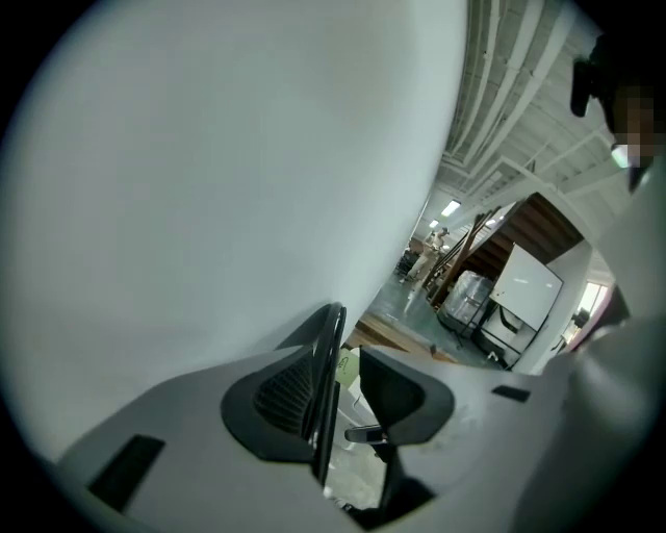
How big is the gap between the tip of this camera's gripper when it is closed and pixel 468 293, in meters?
3.18

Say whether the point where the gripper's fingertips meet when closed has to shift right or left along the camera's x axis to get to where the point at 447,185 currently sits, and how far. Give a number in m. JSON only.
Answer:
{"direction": "right", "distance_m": 2.251}

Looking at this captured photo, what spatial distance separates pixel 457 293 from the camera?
2.50m

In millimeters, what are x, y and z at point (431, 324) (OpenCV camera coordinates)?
(1622, 943, 2348)

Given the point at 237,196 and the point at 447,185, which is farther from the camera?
the point at 447,185

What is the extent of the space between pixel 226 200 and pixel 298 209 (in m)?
0.06

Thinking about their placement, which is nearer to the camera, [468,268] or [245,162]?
[245,162]

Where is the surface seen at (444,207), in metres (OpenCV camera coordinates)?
(2.875, -1.611, 3.505)

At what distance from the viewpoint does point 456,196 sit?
264.8cm

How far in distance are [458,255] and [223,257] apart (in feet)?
13.76

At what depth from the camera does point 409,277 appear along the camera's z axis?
4.25 m

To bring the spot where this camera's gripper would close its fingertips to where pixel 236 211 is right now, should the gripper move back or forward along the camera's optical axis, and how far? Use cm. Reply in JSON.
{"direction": "back", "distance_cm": 3.0}

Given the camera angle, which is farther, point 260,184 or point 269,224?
point 269,224

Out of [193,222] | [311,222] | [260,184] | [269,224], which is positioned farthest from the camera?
[311,222]

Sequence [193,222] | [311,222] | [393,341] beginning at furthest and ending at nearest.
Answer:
[393,341], [311,222], [193,222]

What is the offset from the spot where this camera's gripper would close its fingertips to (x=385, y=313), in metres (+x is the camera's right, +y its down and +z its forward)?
(0.695, 0.584, 2.004)

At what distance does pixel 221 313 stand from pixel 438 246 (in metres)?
4.29

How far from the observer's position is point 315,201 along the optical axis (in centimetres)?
14.1

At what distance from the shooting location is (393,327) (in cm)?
187.4

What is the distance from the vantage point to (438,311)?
2772 millimetres

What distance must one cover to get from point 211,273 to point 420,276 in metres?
4.88

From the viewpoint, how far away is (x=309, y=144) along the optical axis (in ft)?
0.32

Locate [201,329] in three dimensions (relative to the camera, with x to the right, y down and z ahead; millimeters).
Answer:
(-97, 44, 89)

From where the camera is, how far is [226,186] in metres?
0.07

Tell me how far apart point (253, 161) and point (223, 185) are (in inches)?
0.85

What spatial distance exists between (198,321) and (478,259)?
13.243 feet

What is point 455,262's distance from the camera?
10.201ft
